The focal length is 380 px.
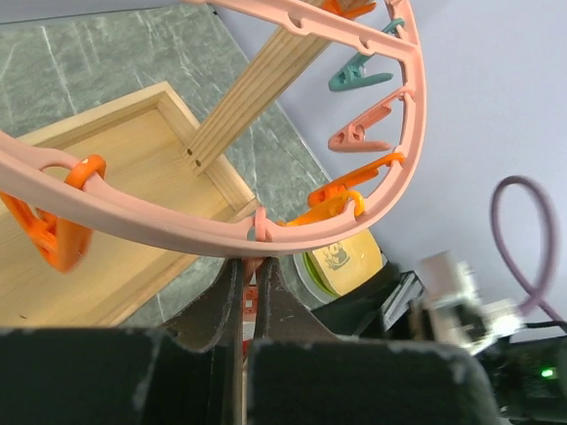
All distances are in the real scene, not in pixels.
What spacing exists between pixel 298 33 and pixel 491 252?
65.6 centimetres

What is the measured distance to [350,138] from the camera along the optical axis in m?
0.24

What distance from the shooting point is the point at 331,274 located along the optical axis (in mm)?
649

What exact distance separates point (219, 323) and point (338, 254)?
60.9 centimetres

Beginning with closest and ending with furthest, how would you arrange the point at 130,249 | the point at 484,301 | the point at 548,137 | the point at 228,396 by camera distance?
the point at 228,396 < the point at 130,249 < the point at 548,137 < the point at 484,301

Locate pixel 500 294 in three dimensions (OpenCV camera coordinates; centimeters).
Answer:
(41.6, 15.9, 73.7)

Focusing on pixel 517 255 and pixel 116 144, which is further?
pixel 517 255

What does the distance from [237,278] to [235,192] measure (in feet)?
1.58

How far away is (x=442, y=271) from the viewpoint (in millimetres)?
271

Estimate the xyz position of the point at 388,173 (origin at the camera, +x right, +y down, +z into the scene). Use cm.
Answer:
(5.5, -2.1, 20.2)

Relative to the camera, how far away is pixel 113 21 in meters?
0.61

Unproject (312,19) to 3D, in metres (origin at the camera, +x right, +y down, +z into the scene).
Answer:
(0.015, -0.099, 0.197)

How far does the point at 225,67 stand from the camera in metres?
0.72

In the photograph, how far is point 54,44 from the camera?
535 millimetres

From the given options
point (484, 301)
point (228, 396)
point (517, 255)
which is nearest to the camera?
point (228, 396)

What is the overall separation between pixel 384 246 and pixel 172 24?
61.0 centimetres

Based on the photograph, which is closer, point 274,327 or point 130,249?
point 274,327

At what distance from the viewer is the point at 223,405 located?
2.35 inches

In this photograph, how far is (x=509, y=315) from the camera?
0.25 metres

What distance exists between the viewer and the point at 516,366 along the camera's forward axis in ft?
0.94

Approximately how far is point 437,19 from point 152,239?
613 mm

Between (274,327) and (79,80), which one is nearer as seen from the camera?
(274,327)

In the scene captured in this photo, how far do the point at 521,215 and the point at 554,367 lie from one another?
1.478 feet
